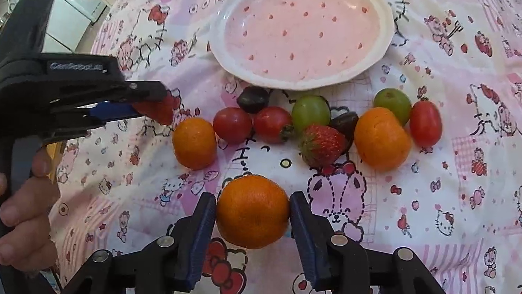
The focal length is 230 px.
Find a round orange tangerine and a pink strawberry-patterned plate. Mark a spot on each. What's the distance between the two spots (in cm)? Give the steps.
Round orange tangerine: pixel (252, 211), depth: about 11.0 cm
Pink strawberry-patterned plate: pixel (379, 50), depth: about 16.7 cm
Gap across the image: about 16.1 cm
Depth gap = 16.7 - 11.0 = 5.7 cm
Straight-line distance = sqrt(gap across the image^2 + depth gap^2) = sqrt(16.1^2 + 5.7^2) = 17.1 cm
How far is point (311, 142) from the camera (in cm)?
14.7
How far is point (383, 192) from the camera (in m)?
0.14
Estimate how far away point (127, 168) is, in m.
0.23
